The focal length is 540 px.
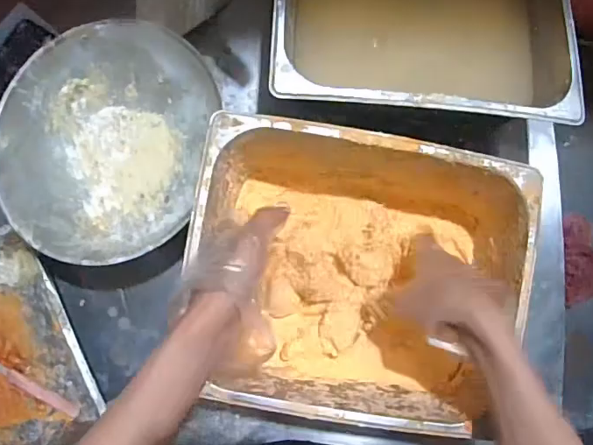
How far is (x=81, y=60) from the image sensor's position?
58.0 centimetres

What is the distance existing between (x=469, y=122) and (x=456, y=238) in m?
0.146

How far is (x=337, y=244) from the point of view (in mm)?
571

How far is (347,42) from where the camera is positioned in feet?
1.984

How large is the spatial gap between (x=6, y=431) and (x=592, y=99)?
1.067m

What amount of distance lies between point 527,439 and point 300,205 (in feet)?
1.142

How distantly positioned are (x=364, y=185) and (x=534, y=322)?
0.877 ft

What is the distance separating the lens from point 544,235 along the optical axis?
0.623m

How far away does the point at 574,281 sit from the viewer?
803 mm

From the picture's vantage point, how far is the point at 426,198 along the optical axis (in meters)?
0.609

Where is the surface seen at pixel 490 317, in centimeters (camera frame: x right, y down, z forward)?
(16.3, 7.7, 42.4)

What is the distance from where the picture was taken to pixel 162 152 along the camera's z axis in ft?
2.044

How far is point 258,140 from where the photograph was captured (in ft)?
1.861

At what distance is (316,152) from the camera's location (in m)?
0.581

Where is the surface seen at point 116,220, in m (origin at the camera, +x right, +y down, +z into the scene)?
(-0.210, -0.004, 0.604)

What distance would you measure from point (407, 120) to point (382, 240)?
153 millimetres

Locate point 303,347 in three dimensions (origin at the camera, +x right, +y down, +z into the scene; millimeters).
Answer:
(9, 136, 573)
